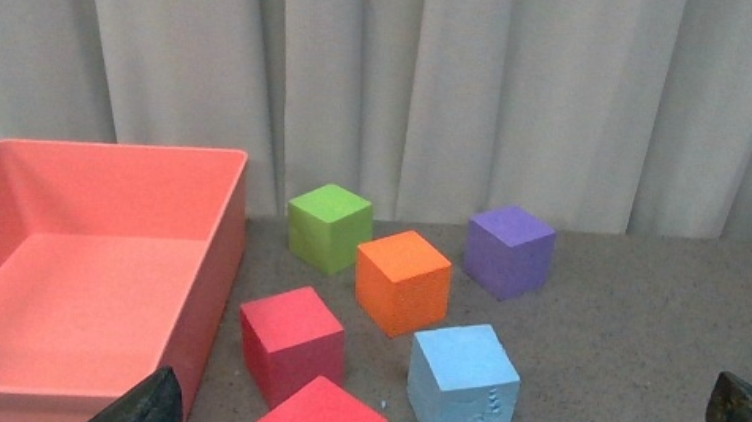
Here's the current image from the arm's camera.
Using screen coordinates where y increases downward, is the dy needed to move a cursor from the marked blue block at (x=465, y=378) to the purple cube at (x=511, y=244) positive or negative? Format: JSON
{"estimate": "negative"}
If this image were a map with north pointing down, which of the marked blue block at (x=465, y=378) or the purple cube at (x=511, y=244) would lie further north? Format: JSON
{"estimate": "the marked blue block"}
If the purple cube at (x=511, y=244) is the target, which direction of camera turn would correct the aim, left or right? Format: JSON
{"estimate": "right"}
